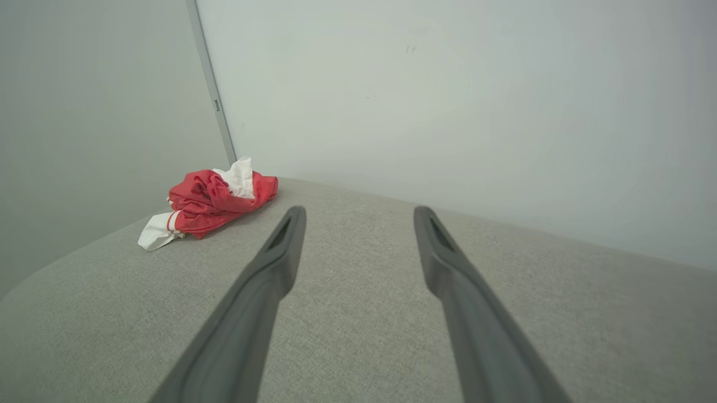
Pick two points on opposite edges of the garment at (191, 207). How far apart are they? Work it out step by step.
Actual span: about 21.2 cm
Edge pixels: (140, 235), (257, 172)
Span in pixels = sqrt((257 - 140)^2 + (235 - 172)^2) = 133 px
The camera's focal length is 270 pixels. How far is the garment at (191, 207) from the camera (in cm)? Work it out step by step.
Distance from the camera = focal length * actual span / span in pixels = 270 * 21.2 / 133 = 43.0 cm
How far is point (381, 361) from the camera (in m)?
0.213
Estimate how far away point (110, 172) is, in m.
0.719
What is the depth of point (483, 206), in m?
0.561
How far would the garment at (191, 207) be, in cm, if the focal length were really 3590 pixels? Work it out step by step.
Distance from the camera = focal length * actual span / span in pixels = 3590 * 21.2 / 133 = 572.2 cm
